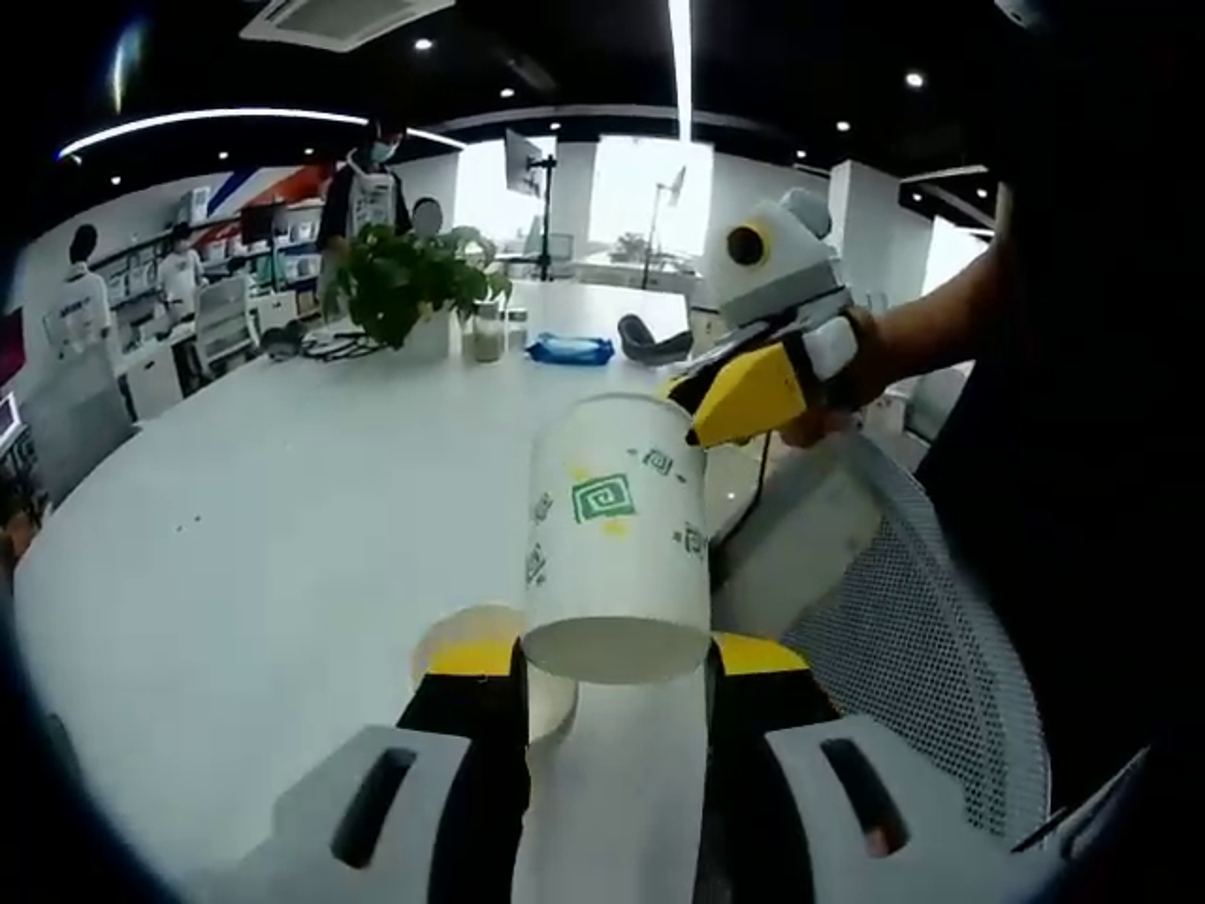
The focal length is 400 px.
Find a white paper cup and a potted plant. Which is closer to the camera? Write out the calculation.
White paper cup: pixel (616, 550), depth ≈ 9.8 cm
Potted plant: pixel (400, 287), depth ≈ 60.0 cm
Compare the depths: 9.8 < 60.0
Closer to the camera: white paper cup
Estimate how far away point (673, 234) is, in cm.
487.2
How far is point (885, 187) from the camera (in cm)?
313.0
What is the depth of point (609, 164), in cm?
452.9
